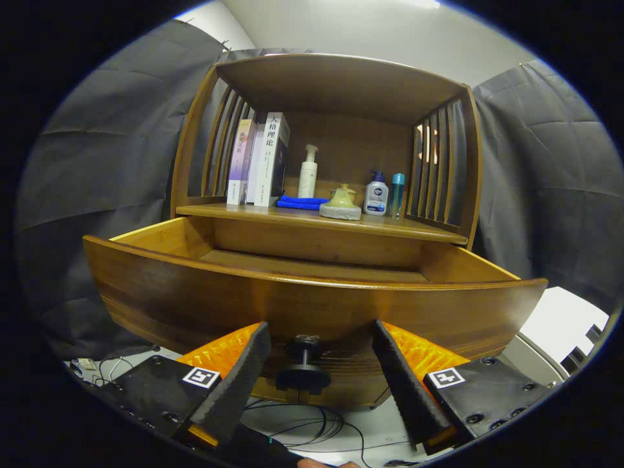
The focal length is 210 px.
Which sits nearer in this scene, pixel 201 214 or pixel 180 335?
pixel 180 335

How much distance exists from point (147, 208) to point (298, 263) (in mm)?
736

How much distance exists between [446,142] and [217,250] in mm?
621

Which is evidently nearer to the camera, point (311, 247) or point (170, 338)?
point (170, 338)

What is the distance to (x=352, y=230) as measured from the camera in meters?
0.317

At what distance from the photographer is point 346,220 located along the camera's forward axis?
35.2 centimetres

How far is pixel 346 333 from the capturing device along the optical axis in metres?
0.129

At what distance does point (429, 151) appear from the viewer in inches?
18.58

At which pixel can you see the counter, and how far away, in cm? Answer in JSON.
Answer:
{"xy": [295, 218], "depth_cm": 32.2}

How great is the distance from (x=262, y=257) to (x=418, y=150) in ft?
1.874

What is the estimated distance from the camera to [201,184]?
42.1 cm

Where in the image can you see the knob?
[303, 364]

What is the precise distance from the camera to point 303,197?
1.650 feet

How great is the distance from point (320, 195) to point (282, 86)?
391 mm

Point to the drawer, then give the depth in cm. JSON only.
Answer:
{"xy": [309, 305], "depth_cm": 12.6}

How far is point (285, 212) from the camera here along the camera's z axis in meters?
0.393

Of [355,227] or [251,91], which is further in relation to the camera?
[251,91]

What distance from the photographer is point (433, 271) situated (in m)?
0.370

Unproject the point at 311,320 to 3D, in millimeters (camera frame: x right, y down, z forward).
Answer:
(-1, 64, 128)

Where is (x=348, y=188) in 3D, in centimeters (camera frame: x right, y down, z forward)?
(11.1, -16.3, 63.5)
